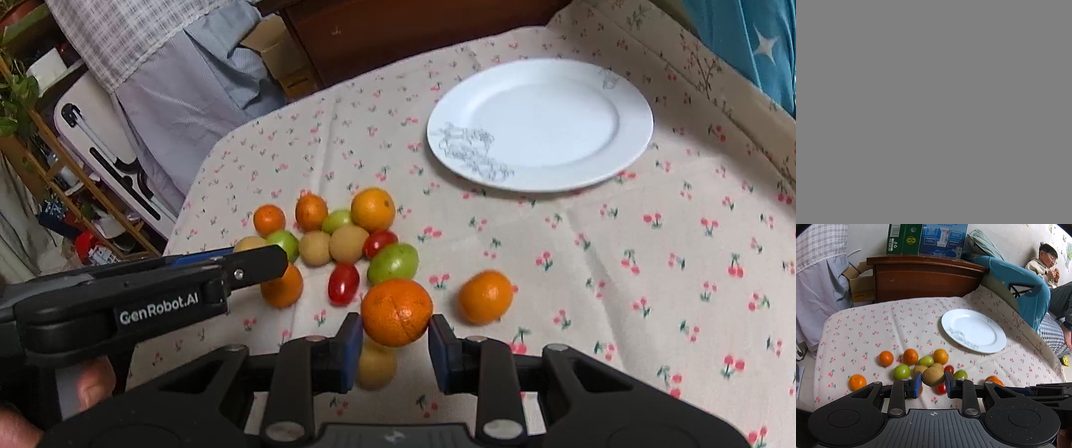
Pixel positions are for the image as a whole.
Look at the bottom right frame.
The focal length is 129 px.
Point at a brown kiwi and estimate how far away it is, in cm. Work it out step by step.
Position in the image: (933, 376)
Endpoints: (933, 367), (933, 387)
Apparent span = 387 − 367 = 20 px
Real span ≈ 2.3 cm
Depth = focal length × real span / apparent span = 129 × 2.3 / 20 = 14.8 cm
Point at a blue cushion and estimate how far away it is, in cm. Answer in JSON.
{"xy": [1025, 292], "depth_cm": 31.4}
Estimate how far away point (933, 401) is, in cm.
20.4
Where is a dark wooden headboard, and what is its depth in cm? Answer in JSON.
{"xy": [923, 277], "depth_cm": 44.8}
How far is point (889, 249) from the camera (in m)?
0.334
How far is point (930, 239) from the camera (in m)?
0.529
